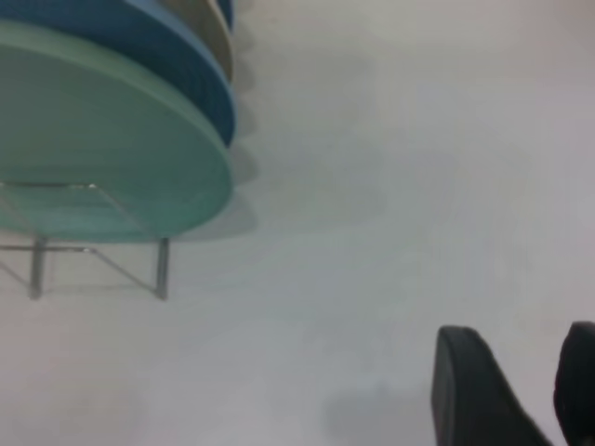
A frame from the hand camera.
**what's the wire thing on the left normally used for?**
it's a rack for holding plates upright, often while they dry or are stored.

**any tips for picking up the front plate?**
grip it gently by the rim and lift straight up

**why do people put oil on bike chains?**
oil cuts down friction and wear and helps keep the chain from rusting.

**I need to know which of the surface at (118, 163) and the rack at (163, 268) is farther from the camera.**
the rack at (163, 268)

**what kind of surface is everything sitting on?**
it's a plain, smooth, pale surface, like a white or light grey tabletop.

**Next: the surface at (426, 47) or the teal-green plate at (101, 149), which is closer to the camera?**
the teal-green plate at (101, 149)

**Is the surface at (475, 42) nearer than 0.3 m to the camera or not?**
no

